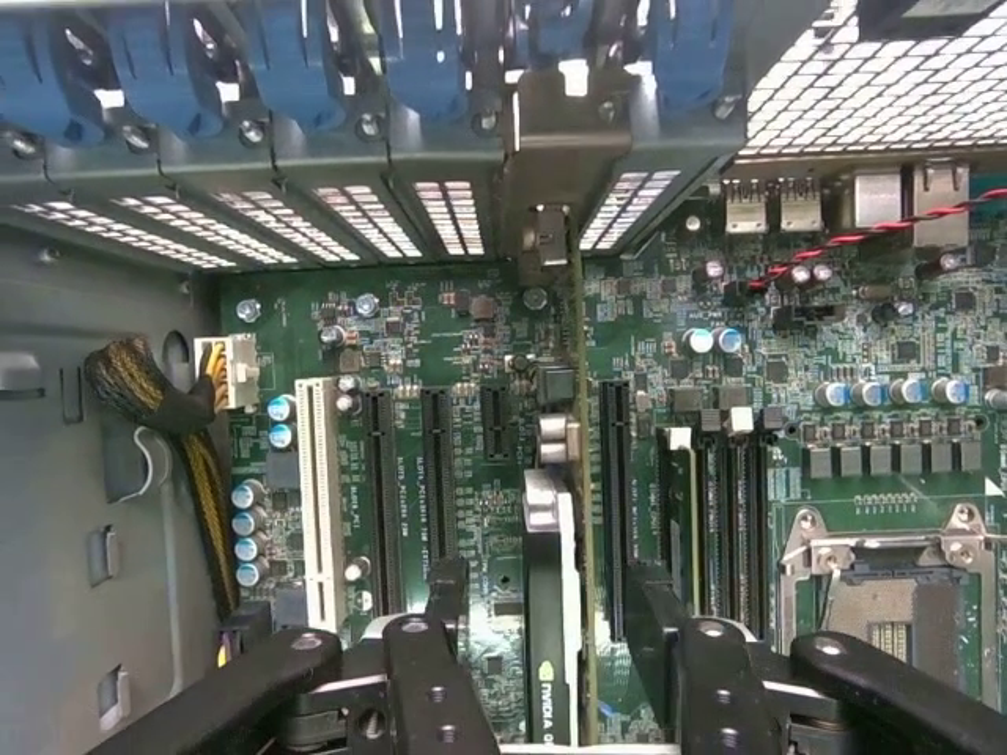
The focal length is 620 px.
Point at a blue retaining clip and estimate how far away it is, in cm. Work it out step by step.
Pixel: (282, 65)
Opposite edges: (254, 74), (331, 53)
Apparent size = sqrt((331 - 254)^2 + (74 - 53)^2) = 80 px
Physical size ≈ 1.2 cm
Distance from the camera = focal length * physical size / apparent size = 620 * 1.2 / 80 = 9.3 cm
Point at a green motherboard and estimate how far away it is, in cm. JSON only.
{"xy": [455, 394], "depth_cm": 21.7}
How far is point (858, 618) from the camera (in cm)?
21.7
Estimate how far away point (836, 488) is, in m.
0.217
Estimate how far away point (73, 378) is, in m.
0.153
